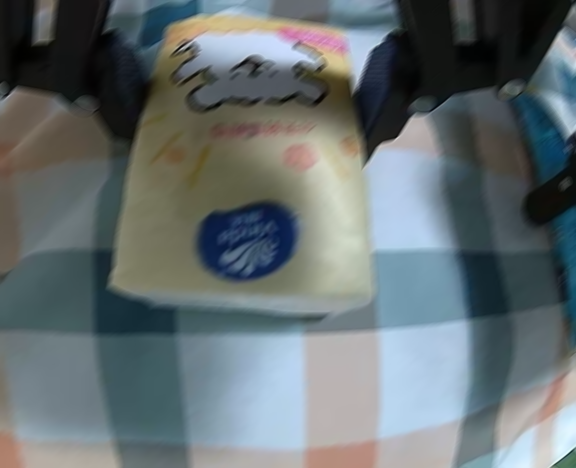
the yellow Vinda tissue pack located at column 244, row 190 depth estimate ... 3.0 in
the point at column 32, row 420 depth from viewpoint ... 3.3 in
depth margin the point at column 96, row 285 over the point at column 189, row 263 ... 1.2 in
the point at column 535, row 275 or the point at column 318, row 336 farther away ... the point at column 535, row 275
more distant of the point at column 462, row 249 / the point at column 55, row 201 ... the point at column 462, row 249
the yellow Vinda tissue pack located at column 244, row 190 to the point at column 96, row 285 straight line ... 2.7 in
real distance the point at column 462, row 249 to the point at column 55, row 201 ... 6.7 in
